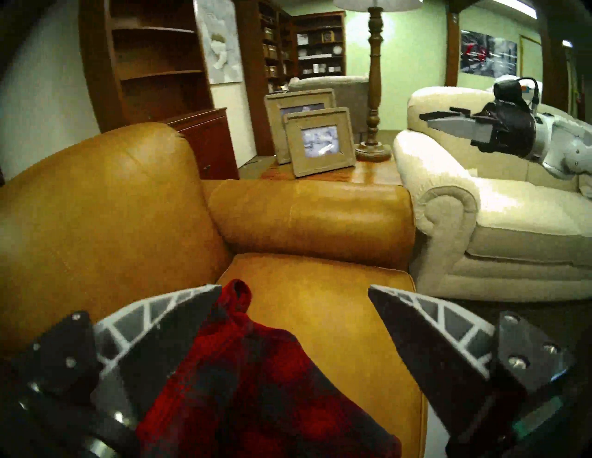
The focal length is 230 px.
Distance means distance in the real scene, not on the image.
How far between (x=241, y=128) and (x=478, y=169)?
8.812 ft

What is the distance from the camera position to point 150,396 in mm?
62

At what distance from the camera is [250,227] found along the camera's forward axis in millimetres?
693

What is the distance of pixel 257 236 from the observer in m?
0.694

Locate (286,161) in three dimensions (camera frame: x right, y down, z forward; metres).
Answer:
(-0.038, -0.320, 1.077)

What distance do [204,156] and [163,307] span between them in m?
1.813

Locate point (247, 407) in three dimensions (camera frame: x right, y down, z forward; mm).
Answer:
(-75, 288, 325)

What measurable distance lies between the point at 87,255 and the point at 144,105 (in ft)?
5.437

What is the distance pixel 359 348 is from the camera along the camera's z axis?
1.371ft

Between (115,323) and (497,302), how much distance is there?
142.0cm

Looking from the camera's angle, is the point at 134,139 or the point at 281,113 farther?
the point at 281,113

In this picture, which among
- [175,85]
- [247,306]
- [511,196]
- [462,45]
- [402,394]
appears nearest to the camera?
[402,394]

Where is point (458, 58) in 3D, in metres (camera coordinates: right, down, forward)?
(2.550, -2.630, 2.793)

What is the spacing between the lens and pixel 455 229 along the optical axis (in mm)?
762

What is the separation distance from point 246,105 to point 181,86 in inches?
51.15

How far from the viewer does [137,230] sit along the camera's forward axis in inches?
18.75

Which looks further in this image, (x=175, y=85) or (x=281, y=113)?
(x=175, y=85)

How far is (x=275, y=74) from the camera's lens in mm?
3081

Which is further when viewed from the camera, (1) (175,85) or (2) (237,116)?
(2) (237,116)

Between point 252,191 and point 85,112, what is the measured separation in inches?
53.36

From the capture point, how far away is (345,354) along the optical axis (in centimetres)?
40.9

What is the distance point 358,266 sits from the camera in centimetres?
62.4

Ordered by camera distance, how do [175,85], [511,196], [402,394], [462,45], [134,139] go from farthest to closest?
[462,45], [175,85], [511,196], [134,139], [402,394]
